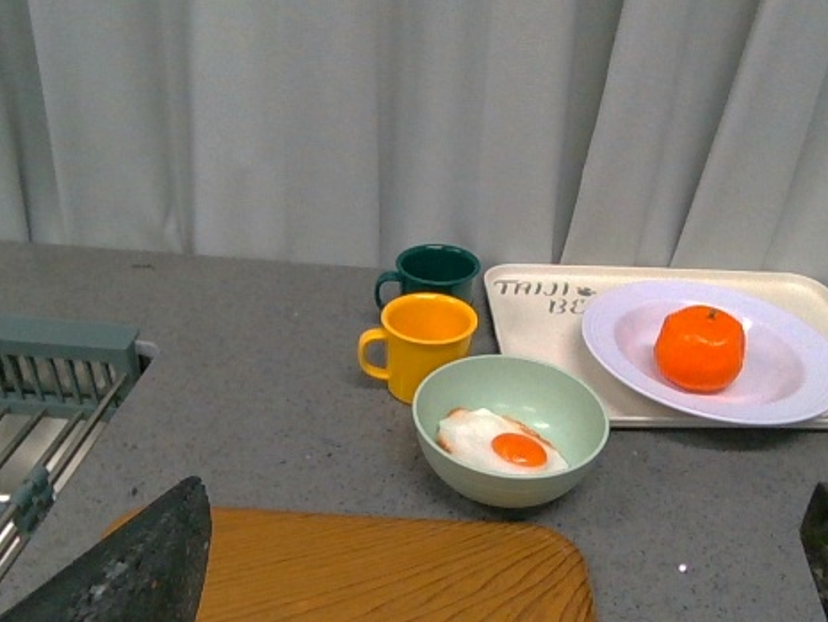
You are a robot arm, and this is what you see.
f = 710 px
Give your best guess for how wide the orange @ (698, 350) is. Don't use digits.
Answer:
seven centimetres
